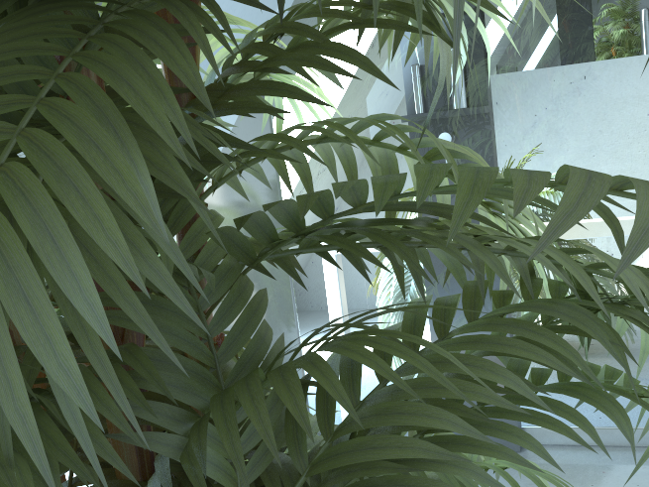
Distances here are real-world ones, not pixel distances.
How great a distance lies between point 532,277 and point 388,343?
0.25m

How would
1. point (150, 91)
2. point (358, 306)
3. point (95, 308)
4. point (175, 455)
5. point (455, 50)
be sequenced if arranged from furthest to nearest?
1. point (358, 306)
2. point (175, 455)
3. point (150, 91)
4. point (95, 308)
5. point (455, 50)

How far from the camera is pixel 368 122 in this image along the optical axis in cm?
61

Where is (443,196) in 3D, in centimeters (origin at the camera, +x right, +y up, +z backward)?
(10, 4, -75)

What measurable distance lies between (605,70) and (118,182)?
1.38m

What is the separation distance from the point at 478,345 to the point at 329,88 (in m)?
1.27

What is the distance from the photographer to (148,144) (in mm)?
470

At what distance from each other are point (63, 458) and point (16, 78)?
0.60ft

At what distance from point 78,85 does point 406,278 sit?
1408mm

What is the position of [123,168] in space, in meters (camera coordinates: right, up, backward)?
(-0.08, 0.03, -0.36)

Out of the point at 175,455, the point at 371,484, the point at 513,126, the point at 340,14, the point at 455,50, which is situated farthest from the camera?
the point at 513,126

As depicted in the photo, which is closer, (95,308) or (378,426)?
(95,308)

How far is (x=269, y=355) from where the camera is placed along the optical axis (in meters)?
0.59

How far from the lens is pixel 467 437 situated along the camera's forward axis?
0.56m

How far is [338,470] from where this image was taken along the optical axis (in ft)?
1.84

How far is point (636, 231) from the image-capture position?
323mm

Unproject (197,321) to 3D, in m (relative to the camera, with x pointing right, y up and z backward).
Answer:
(-0.06, -0.04, -0.40)

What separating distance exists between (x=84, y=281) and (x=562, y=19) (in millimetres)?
1420

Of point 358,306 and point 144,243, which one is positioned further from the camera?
point 358,306

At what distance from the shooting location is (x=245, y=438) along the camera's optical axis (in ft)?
1.82

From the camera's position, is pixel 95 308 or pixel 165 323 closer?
pixel 95 308

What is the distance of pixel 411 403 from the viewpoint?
1.74 feet

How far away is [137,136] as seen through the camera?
472mm
